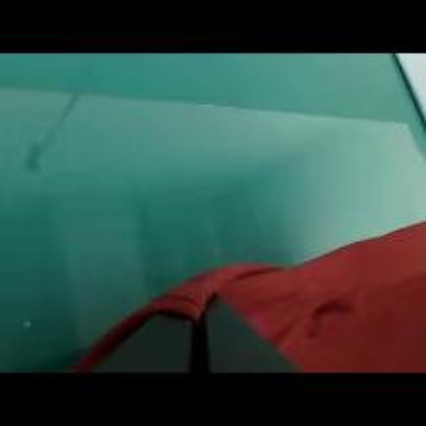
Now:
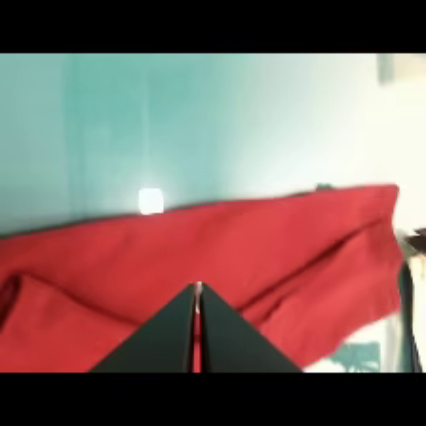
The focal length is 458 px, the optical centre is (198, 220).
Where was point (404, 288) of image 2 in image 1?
out of view
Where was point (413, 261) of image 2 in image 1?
out of view
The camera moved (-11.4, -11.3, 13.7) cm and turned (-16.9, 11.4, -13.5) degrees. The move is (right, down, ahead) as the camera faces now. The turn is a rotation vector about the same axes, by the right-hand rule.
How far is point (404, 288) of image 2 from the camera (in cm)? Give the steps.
Same point in image 1: out of view, so can't triangulate
Depth ≈ 74.7 cm
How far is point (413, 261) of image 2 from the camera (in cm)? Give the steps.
Same point in image 1: out of view, so can't triangulate
Depth ≈ 76.3 cm
